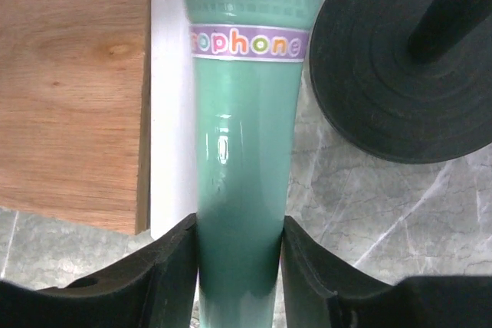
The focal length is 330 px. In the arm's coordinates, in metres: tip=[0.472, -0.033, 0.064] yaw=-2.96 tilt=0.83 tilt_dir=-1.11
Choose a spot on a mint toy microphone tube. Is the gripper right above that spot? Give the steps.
Mint toy microphone tube: pixel (249, 31)
Where the gripper would land: (239, 221)
Error right in the picture ≈ 0.020 m
Error up in the picture ≈ 0.063 m
Picture right, in the arm's axes = (cos(yaw), sin(yaw)) = (cos(-2.96), sin(-2.96)) = (-0.984, -0.181)
Picture up, in the arm's axes = (-sin(yaw), cos(yaw)) = (0.181, -0.984)
Move = error right * picture right + error up * picture up = 0.020 * (-0.984, -0.181) + 0.063 * (0.181, -0.984) = (-0.008, -0.066) m
Target = tip + move = (0.472, -0.033) + (-0.008, -0.066) = (0.464, -0.099) m
Length of the move = sqrt((-0.008)^2 + (-0.066)^2) = 0.066 m
Lined up (within 0.02 m)? 0.066 >= 0.02, so no
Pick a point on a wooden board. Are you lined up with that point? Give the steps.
Wooden board: pixel (34, 145)
Where the gripper would land: (239, 221)
Error right in the picture ≈ -0.162 m
Error up in the picture ≈ 0.036 m
Picture right, in the arm's axes = (cos(yaw), sin(yaw)) = (cos(-2.96), sin(-2.96)) = (-0.984, -0.181)
Picture up, in the arm's axes = (-sin(yaw), cos(yaw)) = (0.181, -0.984)
Move = error right * picture right + error up * picture up = -0.162 * (-0.984, -0.181) + 0.036 * (0.181, -0.984) = (0.166, -0.006) m
Target = tip + move = (0.472, -0.033) + (0.166, -0.006) = (0.638, -0.039) m
Length of the move = sqrt(0.166^2 + (-0.006)^2) = 0.166 m
Lined up (within 0.02 m)? 0.166 >= 0.02, so no
